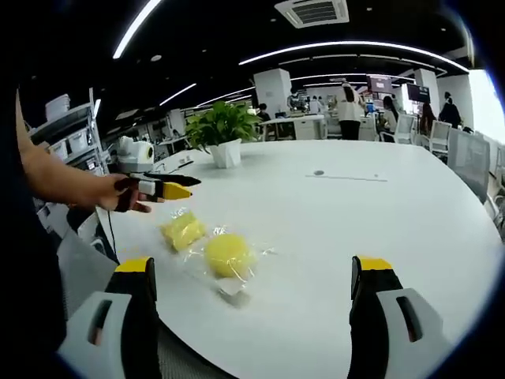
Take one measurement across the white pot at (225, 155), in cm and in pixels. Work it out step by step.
True size ≈ 13.7 cm
Opposite edges: (213, 159), (239, 152)
Apparent size = √((239 − 213)² + (159 − 152)²) = 27 px
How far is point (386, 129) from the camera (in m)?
1.84
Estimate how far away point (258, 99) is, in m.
5.40
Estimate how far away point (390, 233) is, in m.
0.24
